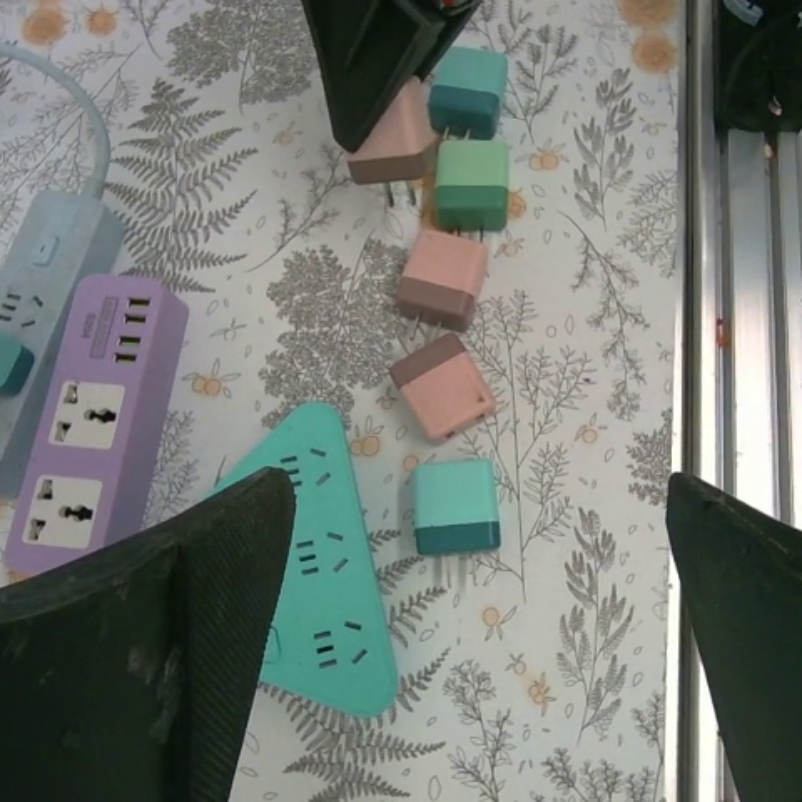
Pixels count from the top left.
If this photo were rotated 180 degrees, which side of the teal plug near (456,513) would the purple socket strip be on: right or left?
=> Right
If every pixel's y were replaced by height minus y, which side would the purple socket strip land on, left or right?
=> Left
